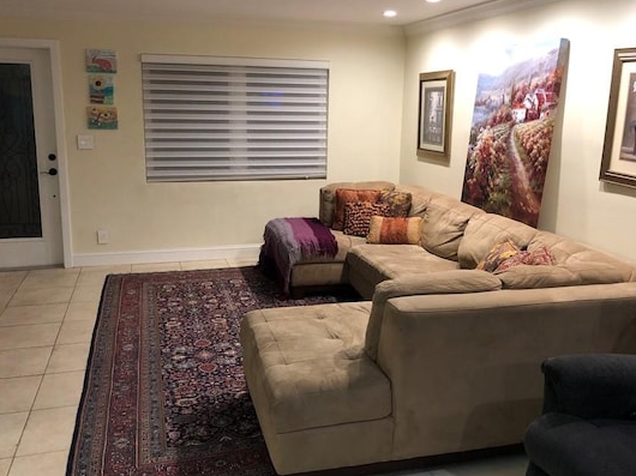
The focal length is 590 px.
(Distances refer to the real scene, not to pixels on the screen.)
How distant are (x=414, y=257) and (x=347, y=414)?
225cm

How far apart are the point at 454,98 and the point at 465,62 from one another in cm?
32

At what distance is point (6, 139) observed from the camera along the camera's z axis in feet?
17.5

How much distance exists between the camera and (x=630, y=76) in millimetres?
3153

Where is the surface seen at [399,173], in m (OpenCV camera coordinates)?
(0.86, -0.69, 6.23)

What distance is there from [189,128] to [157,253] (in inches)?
48.9

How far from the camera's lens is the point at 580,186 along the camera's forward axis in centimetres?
359

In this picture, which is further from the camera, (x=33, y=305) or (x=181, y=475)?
(x=33, y=305)

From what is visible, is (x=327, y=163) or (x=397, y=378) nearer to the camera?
(x=397, y=378)

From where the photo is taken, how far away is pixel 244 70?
565 centimetres

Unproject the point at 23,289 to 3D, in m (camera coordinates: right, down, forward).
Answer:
(-2.42, 0.42, 4.97)

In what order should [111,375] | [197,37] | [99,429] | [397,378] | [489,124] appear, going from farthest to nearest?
[197,37], [489,124], [111,375], [99,429], [397,378]

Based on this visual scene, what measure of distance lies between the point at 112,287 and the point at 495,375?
3534mm

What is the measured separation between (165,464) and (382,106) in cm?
438

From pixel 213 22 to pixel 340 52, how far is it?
4.13 ft

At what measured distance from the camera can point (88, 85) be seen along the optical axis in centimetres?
530

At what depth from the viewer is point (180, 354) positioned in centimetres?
373

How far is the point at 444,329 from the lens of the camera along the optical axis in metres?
2.36

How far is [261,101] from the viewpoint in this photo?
576 centimetres

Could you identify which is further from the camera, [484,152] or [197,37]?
[197,37]

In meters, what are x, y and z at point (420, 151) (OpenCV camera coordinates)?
(1.00, -0.84, 5.66)

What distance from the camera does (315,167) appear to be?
6.04m

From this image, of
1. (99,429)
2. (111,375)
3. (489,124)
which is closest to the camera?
(99,429)
